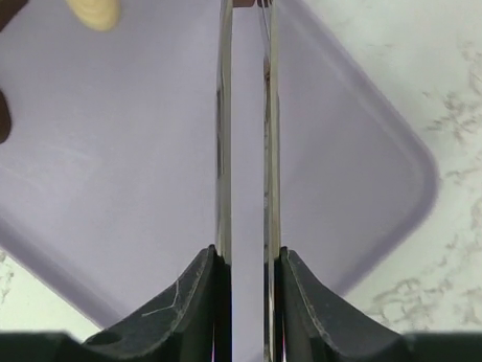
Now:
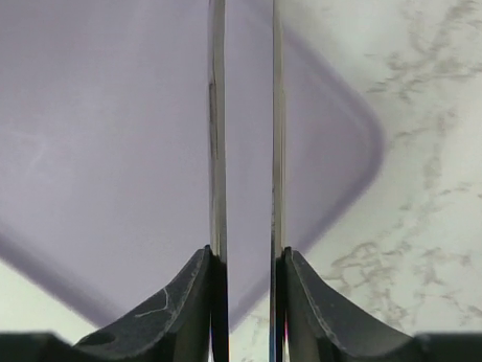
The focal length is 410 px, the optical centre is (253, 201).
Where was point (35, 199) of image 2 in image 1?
[80, 219]
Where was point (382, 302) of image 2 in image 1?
hidden
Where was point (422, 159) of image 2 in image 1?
[471, 199]
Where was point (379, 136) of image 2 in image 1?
[431, 174]
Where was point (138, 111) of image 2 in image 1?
[194, 136]
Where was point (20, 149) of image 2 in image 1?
[69, 167]
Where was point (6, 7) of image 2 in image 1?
[70, 25]
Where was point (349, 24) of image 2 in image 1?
[410, 62]
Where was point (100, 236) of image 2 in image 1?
[144, 261]
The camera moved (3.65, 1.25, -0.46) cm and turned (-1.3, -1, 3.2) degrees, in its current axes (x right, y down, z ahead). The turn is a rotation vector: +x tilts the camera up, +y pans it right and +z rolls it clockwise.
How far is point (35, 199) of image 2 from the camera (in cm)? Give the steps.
Match in image 1: (80, 219)
Lens distortion: small
Without the rotation = (80, 219) rotated by (1.3, 1, -3.2) degrees = (90, 219)
Parallax in x = 90 - 35 = 55 px
Pixels from centre = 90 - 253 = -163 px
Depth = (focal length * move right - pixels from centre * move ahead) / parallax = (410 * 3.65 - (-163) * (-0.46)) / 55 = (1496.5 - 74.98) / 55 = 1421.52 / 55 = 25.8 cm
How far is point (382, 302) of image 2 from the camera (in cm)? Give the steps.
Match in image 1: hidden, so can't triangulate
Estimated depth: about 29.6 cm
